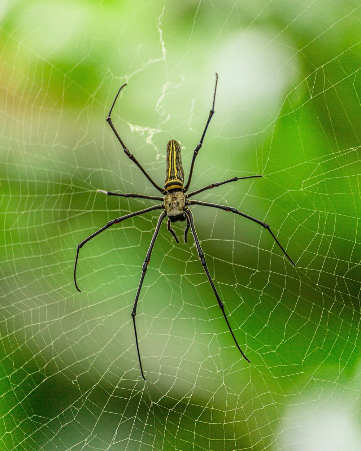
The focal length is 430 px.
Between the golden orb weaver spider at pixel x=173, y=209 and point x=99, y=252, the distance is 76mm.
The estimated depth of the golden orb weaver spider at pixel x=173, y=209 from the camera is 207mm.
Straight-line distance, point x=293, y=127 to point x=48, y=364: 190mm.
Seen from the camera, point x=99, y=252 lies at a depth of 263mm.
Of the two, point x=48, y=364 and point x=360, y=263, the one nearest the camera is point x=360, y=263.
The estimated depth of point x=293, y=127 from the camera is 217mm.
